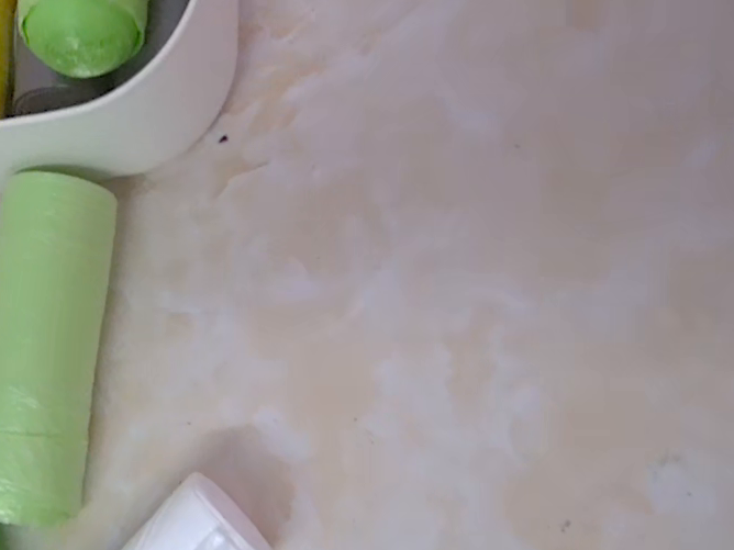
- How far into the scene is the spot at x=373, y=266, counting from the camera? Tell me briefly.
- The spot at x=373, y=266 appears at a camera distance of 31.3 cm.
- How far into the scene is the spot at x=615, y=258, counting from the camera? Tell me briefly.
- The spot at x=615, y=258 appears at a camera distance of 30.9 cm.
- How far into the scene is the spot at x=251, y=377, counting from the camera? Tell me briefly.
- The spot at x=251, y=377 appears at a camera distance of 30.3 cm.
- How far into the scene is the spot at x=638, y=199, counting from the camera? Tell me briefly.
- The spot at x=638, y=199 appears at a camera distance of 31.5 cm.
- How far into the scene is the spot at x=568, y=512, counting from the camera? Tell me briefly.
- The spot at x=568, y=512 appears at a camera distance of 28.6 cm.
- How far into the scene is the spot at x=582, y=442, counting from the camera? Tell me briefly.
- The spot at x=582, y=442 appears at a camera distance of 29.2 cm.
